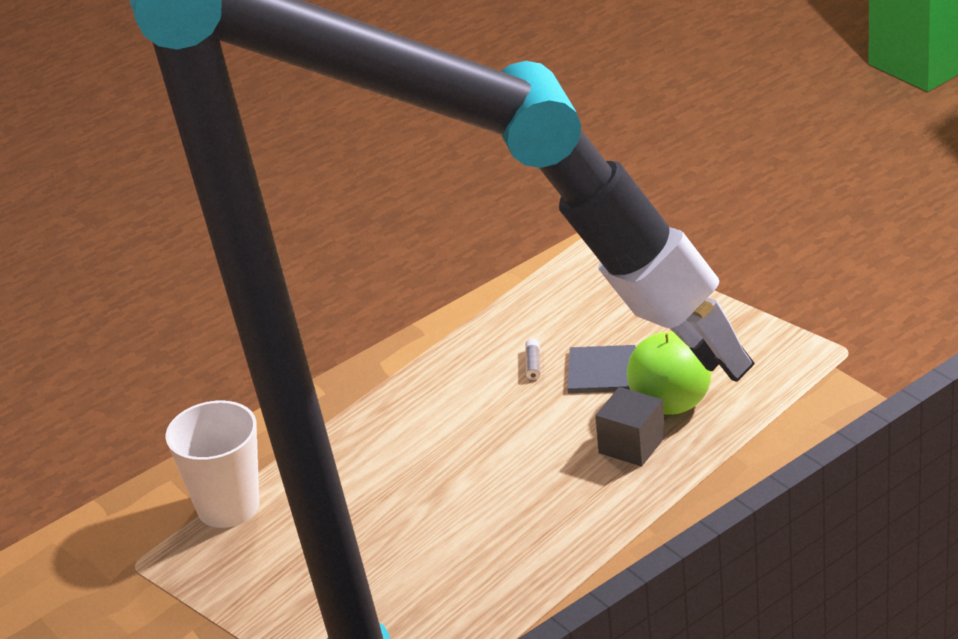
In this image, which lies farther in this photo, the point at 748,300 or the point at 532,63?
the point at 748,300

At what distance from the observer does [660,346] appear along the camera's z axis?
212.9 centimetres

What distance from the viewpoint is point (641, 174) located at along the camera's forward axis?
12.381ft

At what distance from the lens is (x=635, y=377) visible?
83.91 inches

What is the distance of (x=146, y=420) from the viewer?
337.7cm

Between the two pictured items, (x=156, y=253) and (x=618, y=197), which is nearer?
(x=618, y=197)

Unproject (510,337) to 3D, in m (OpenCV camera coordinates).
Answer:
(0.032, 0.019, 2.285)

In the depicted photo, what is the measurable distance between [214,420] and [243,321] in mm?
564

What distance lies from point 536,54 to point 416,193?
47.8cm

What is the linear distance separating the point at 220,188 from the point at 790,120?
2.494 m

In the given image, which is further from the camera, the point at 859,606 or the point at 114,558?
the point at 114,558

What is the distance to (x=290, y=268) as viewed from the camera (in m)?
3.659

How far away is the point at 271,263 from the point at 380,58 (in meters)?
0.160

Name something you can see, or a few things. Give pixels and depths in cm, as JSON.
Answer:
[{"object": "tile", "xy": [598, 368], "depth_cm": 222.1}, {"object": "cup", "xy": [218, 460], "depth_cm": 203.2}]

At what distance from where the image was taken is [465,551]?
203.8 centimetres

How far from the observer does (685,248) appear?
5.371 feet

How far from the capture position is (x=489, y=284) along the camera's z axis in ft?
7.755

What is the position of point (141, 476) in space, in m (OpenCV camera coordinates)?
(-0.326, 0.152, 2.170)
